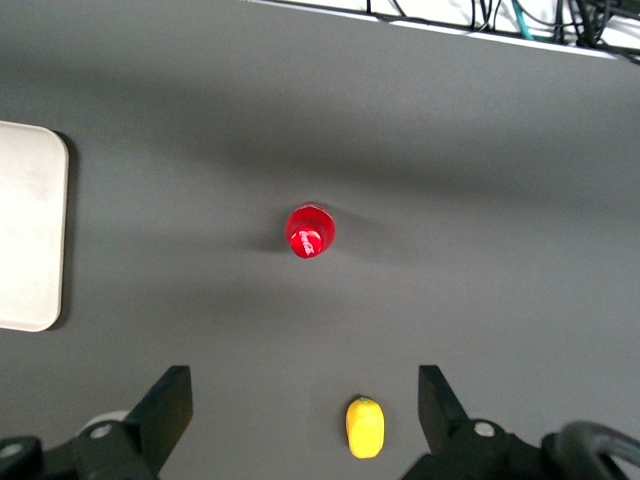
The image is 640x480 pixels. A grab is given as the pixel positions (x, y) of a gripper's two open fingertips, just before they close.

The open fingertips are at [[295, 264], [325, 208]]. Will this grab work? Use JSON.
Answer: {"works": true}

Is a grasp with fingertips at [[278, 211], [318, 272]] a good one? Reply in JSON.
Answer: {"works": true}

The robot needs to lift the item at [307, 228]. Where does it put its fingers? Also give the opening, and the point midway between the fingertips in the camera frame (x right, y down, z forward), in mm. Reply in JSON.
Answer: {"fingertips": [[280, 222], [336, 235]], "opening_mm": 52, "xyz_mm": [-14, -10, 350]}

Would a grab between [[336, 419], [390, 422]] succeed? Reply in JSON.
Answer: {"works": true}

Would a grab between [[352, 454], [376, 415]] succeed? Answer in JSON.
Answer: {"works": false, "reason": "finger_hits_object"}

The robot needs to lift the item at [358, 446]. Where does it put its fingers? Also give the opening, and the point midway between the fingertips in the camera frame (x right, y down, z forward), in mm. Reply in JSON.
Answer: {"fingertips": [[338, 422], [388, 421]], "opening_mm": 69, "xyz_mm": [53, 250, 527]}

